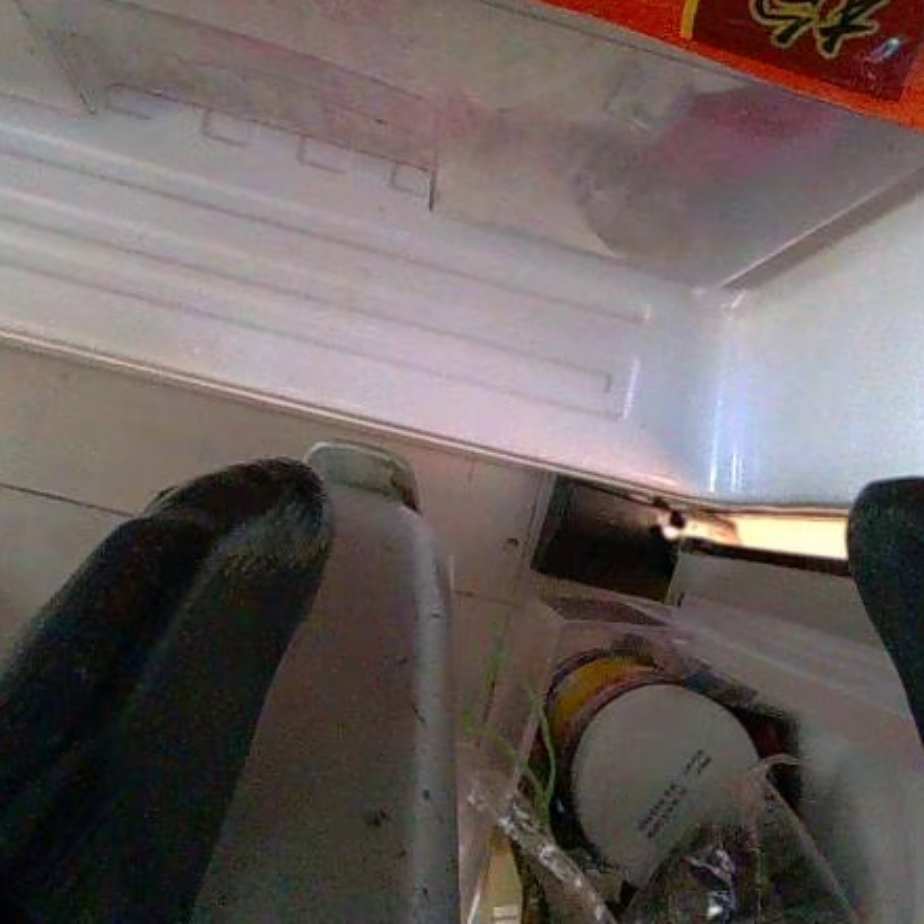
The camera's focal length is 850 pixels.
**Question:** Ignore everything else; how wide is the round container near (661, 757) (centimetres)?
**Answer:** Something like 9.1 cm.

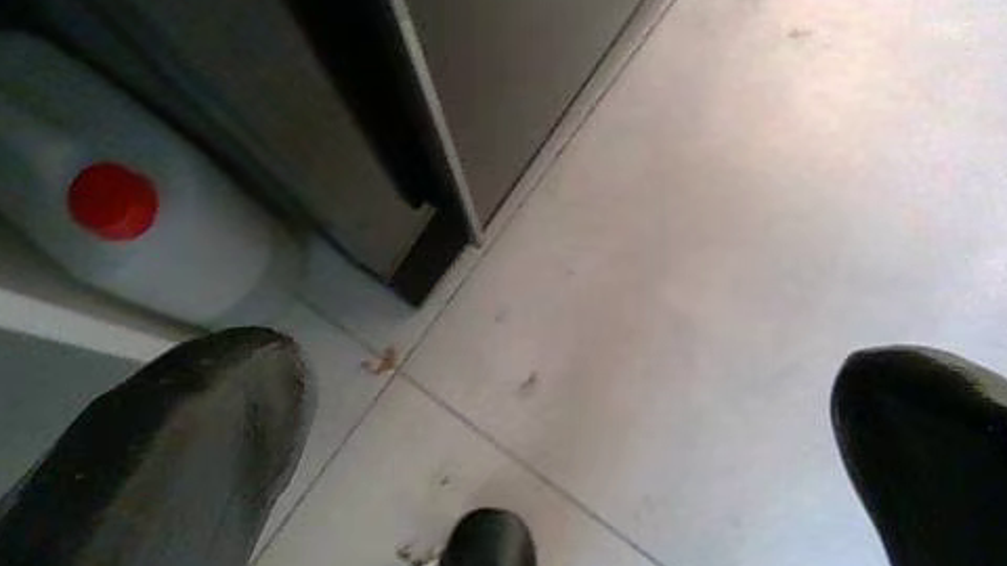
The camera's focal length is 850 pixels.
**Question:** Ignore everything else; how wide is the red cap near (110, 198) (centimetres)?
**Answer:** Something like 4.9 cm.

